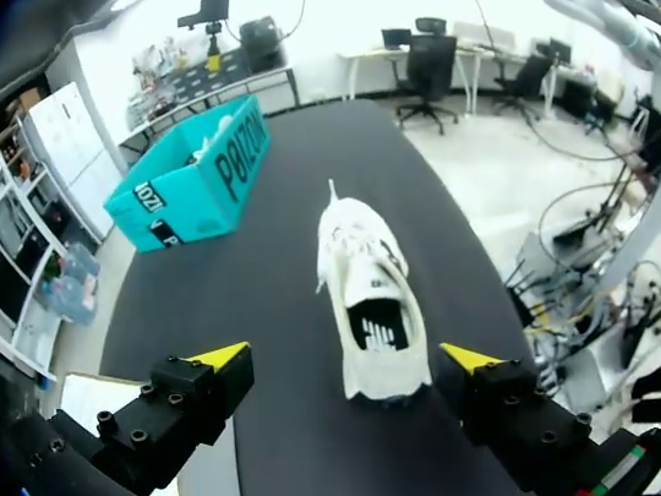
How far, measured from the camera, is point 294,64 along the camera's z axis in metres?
2.38

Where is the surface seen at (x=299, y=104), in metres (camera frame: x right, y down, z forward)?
(-0.397, -1.717, 2.756)

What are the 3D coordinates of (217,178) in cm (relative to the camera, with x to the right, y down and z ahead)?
(-20.1, -12.2, 41.4)

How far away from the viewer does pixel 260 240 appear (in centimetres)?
43.7

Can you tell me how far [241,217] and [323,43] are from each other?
2.82 meters

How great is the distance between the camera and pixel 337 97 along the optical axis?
9.025 feet

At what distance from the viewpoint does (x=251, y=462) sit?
0.678ft

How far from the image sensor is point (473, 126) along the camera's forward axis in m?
2.10

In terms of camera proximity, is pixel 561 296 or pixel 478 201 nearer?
pixel 561 296

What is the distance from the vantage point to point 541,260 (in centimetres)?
77.5

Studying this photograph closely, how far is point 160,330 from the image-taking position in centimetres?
34.8

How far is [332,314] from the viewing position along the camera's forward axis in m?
0.32

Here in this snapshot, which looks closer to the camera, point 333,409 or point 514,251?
point 333,409

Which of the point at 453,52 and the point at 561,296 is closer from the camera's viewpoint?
the point at 561,296

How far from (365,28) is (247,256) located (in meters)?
3.04

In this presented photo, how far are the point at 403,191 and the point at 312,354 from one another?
0.32 m

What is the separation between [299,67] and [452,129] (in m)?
1.81
